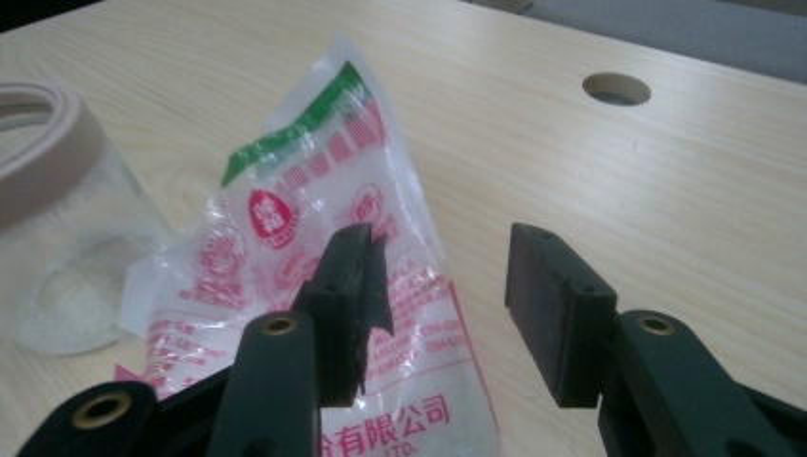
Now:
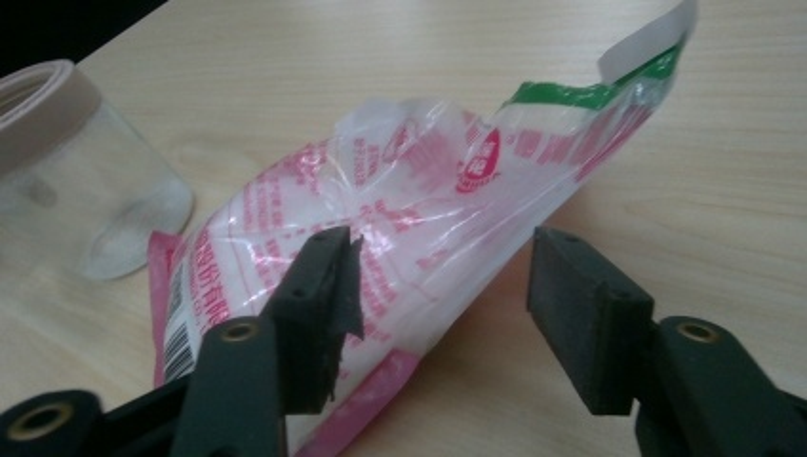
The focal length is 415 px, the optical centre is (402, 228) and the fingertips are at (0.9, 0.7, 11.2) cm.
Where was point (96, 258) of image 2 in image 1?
[42, 310]
